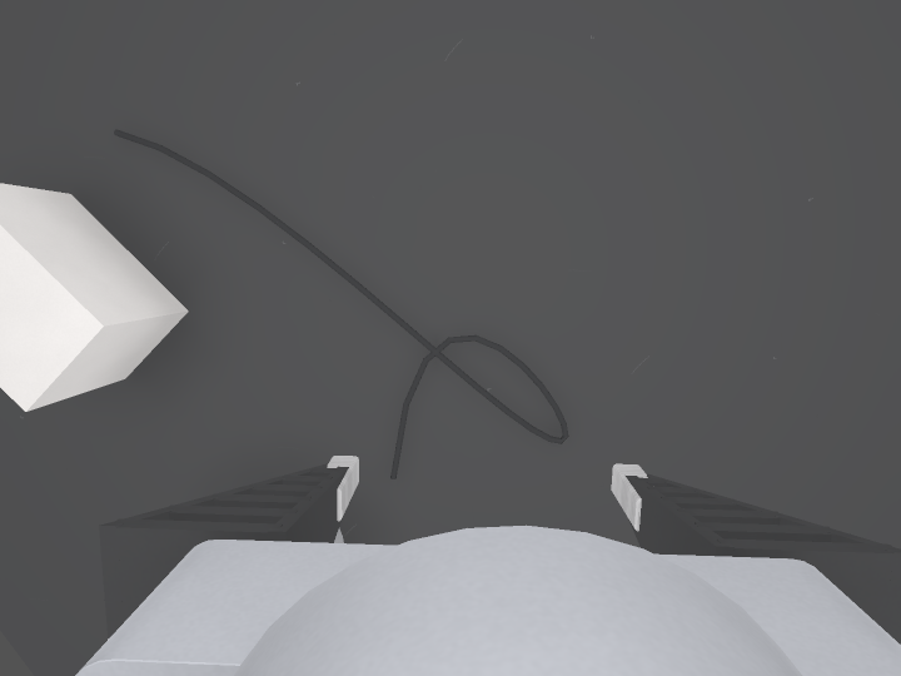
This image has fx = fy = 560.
[INFO] forward reach from fingertips to pixel (879, 349): 11.5 cm
[INFO] left or right from the jaws to the block at (70, 301): Left
[INFO] axial distance tip to the block at (70, 301): 6.4 cm
[INFO] Image up/down needed from the tool axis for the block at (70, 301): Up
[INFO] range to pixel (799, 406): 27.0 cm
[INFO] required lateral move for pixel (879, 349): Right
